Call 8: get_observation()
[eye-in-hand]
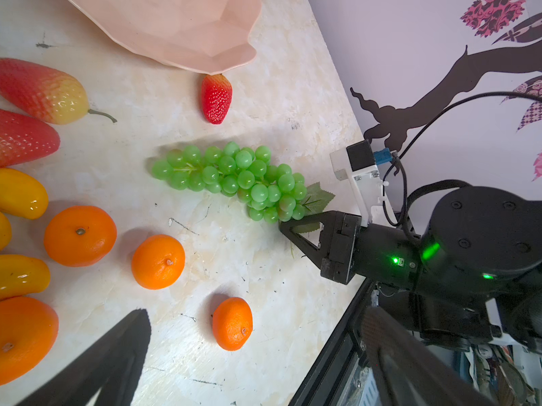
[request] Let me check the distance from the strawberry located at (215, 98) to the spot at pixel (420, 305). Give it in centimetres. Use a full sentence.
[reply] The actual distance between the strawberry located at (215, 98) and the spot at pixel (420, 305) is close to 40.9 cm.
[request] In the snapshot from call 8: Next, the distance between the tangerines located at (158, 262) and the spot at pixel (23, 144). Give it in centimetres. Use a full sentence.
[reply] In the real scene, the tangerines located at (158, 262) and the spot at pixel (23, 144) are separated by 11.8 cm, point to point.
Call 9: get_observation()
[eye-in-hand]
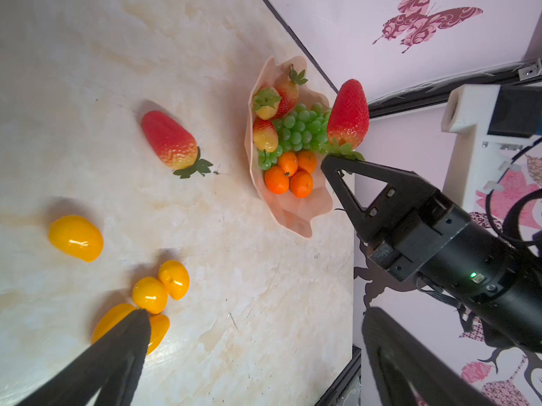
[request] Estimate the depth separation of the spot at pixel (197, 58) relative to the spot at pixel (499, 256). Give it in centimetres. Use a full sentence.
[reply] The range offset of the spot at pixel (197, 58) beyond the spot at pixel (499, 256) is 8.1 cm.
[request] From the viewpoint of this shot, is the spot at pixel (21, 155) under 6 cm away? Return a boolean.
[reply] False
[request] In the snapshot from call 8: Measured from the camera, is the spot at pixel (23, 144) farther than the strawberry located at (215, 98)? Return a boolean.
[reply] False
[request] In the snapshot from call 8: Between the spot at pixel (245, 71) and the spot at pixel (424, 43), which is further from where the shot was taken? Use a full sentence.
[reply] Of the spot at pixel (424, 43) and the spot at pixel (245, 71), the one with the larger depth is the spot at pixel (424, 43).
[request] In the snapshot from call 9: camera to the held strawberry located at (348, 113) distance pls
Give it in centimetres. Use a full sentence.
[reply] The camera sees the held strawberry located at (348, 113) at a depth of 20.0 cm.
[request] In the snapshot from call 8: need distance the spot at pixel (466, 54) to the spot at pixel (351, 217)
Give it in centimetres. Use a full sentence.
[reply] The vector from the spot at pixel (466, 54) to the spot at pixel (351, 217) has a length of 51.1 cm.
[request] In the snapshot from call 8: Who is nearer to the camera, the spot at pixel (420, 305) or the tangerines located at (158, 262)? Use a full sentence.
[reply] Looking at the spot at pixel (420, 305) and the tangerines located at (158, 262), what sits nearer the lens is the tangerines located at (158, 262).
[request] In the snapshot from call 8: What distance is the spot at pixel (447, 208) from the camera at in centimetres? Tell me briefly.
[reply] The spot at pixel (447, 208) sits 17.4 cm from the camera.
